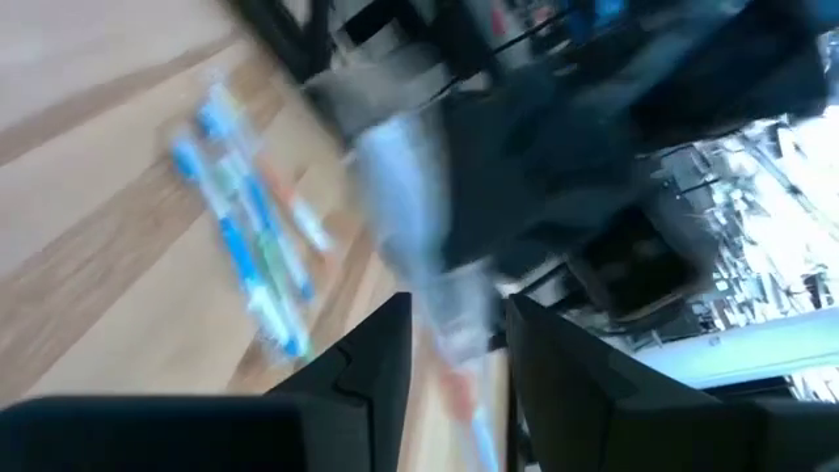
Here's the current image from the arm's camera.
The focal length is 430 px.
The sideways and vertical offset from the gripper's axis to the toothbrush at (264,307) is 134 millimeters left and 115 millimeters down.
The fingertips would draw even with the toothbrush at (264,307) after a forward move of 200 millimeters.
